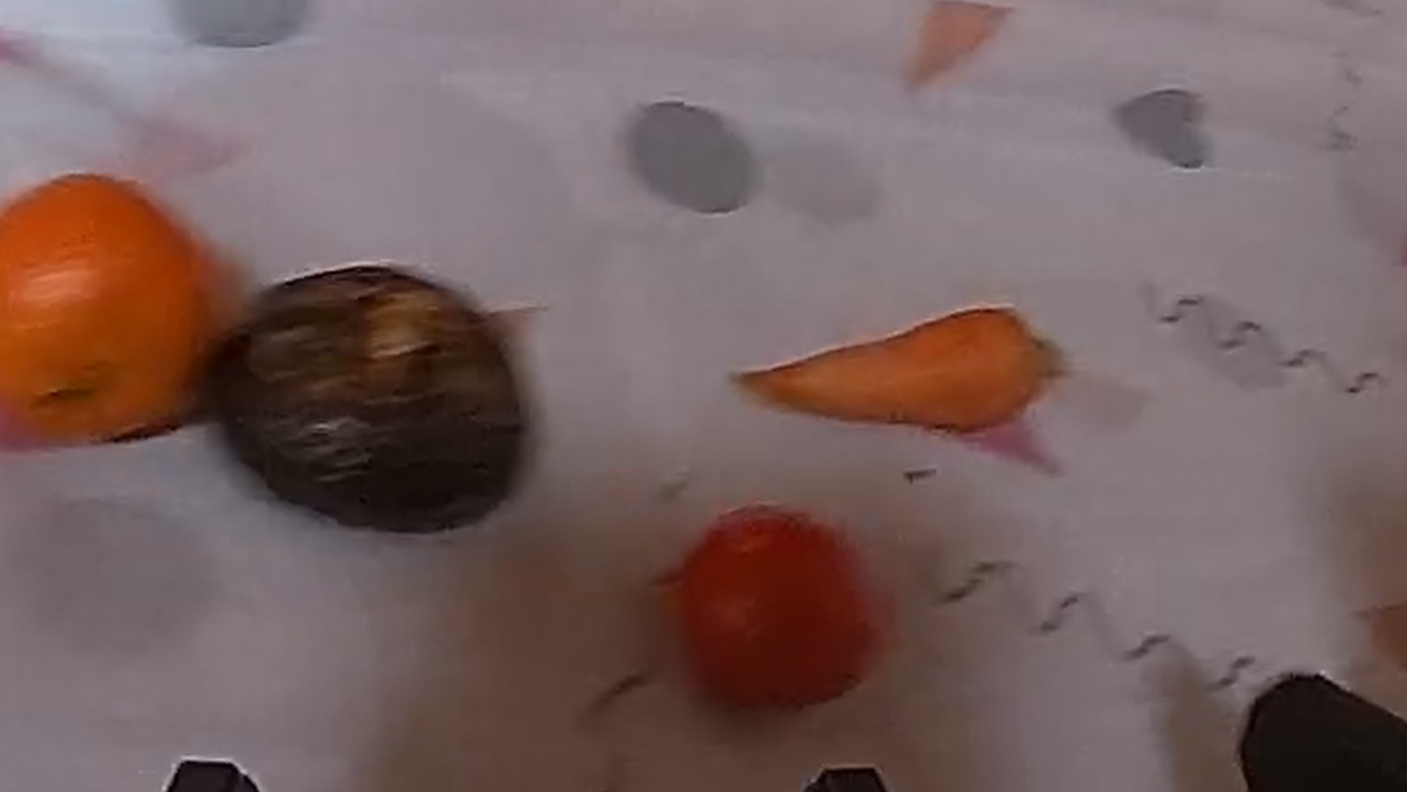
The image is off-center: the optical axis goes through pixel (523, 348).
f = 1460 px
Prompt: Along the camera axes (x right, y down, z forward), how far is the carrot from the camera in each direction? Give signed values in millimeters.
Response: (79, -8, 251)

